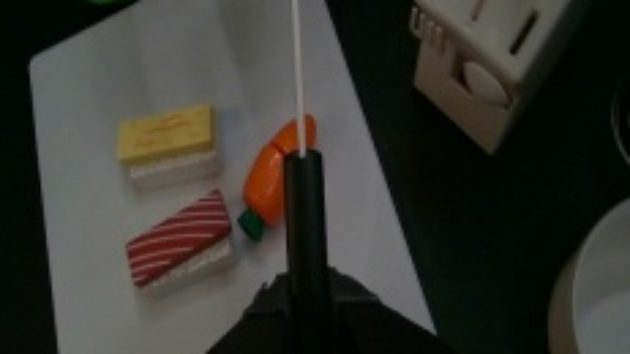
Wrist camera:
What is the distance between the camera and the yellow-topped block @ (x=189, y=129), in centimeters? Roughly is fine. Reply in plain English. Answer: The distance between the lens and the yellow-topped block @ (x=189, y=129) is 34 centimeters.
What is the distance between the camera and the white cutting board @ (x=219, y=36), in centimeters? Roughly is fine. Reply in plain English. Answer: The distance between the lens and the white cutting board @ (x=219, y=36) is 40 centimeters.
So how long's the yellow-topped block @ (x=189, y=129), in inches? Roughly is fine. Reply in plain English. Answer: The longest measurement of the yellow-topped block @ (x=189, y=129) is around 3 inches.
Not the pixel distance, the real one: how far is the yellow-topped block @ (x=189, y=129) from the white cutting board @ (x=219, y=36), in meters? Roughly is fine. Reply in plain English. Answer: Taking depth into account, the yellow-topped block @ (x=189, y=129) and the white cutting board @ (x=219, y=36) are 0.10 meters apart.
